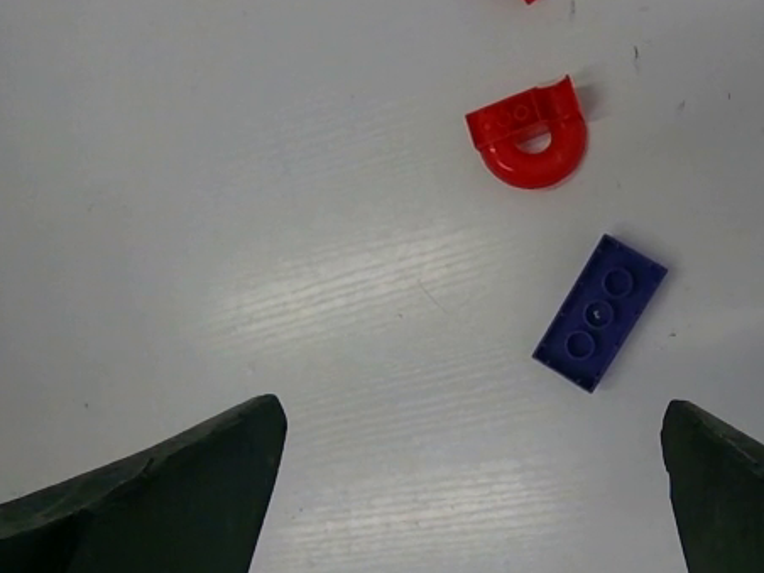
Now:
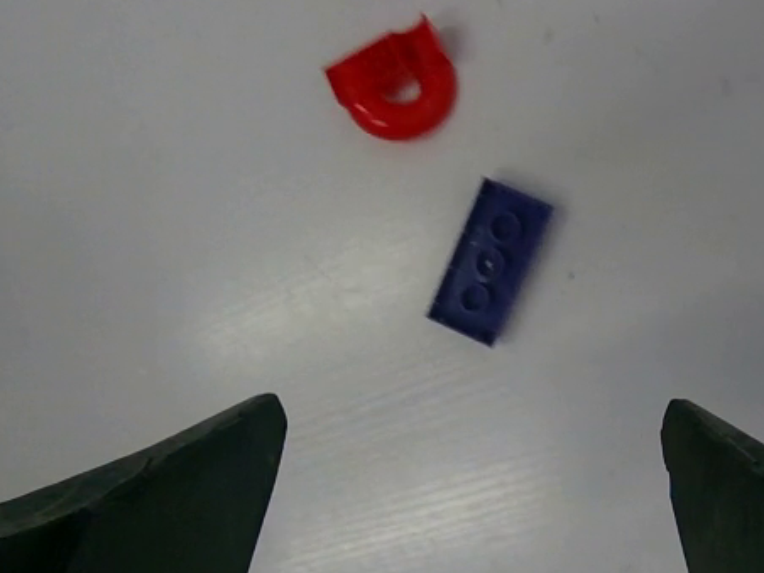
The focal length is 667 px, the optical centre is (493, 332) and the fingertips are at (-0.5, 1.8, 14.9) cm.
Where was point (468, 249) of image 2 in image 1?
[580, 298]
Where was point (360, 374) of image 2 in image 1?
[458, 399]
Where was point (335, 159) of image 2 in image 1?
[460, 197]
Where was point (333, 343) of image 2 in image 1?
[436, 367]
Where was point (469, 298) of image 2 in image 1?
[575, 344]
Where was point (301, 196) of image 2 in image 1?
[423, 228]
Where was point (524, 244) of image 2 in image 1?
[634, 300]
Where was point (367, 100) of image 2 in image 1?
[501, 147]
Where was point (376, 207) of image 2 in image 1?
[494, 246]
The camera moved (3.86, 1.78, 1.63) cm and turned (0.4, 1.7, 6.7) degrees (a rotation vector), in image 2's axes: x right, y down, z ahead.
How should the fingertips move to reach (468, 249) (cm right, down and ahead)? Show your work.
In image 1: (580, 298)
Lens distortion: small
With the camera's turn undone = (580, 298) rotated by (-0.4, -1.7, -6.7) degrees = (556, 294)
Parallax in x = 556 - 468 = 88 px
Pixels from centre = 556 - 493 = 63 px
Depth = (focal length * move right - pixels from centre * move ahead) / parallax = (667 * 3.86 - 63 * 1.63) / 88 = (2574.62 - 102.69) / 88 = 2471.93 / 88 = 28.1 cm
Right of the camera = (x - centre x) * depth / focal length = (468 - 493) * 28.1 / 667 = -1.1 cm
Down from the camera = (y - centre y) * depth / focal length = (249 - 332) * 28.1 / 667 = -3.5 cm
Offset = (right, down, depth) - fingertips = (-1.1, -3.5, 28.1) - (-0.5, 1.8, 14.9) = (-0.6, -5.3, 13.2) cm
Would the fingertips close on that exact spot? no
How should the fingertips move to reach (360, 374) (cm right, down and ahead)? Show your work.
In image 1: (458, 399)
Lens distortion: small
With the camera's turn undone = (458, 399) rotated by (-0.4, -1.7, -6.7) degrees = (446, 409)
Parallax in x = 446 - 360 = 86 px
Pixels from centre = 446 - 493 = -47 px
Depth = (focal length * move right - pixels from centre * move ahead) / parallax = (667 * 3.86 - (-47) * 1.63) / 86 = (2574.62 - (-76.61)) / 86 = 2651.23 / 86 = 30.8 cm
Right of the camera = (x - centre x) * depth / focal length = (360 - 493) * 30.8 / 667 = -6.1 cm
Down from the camera = (y - centre y) * depth / focal length = (374 - 332) * 30.8 / 667 = 1.9 cm
Offset = (right, down, depth) - fingertips = (-6.1, 1.9, 30.8) - (-0.5, 1.8, 14.9) = (-5.6, 0.1, 15.9) cm
Would the fingertips close on that exact spot? no
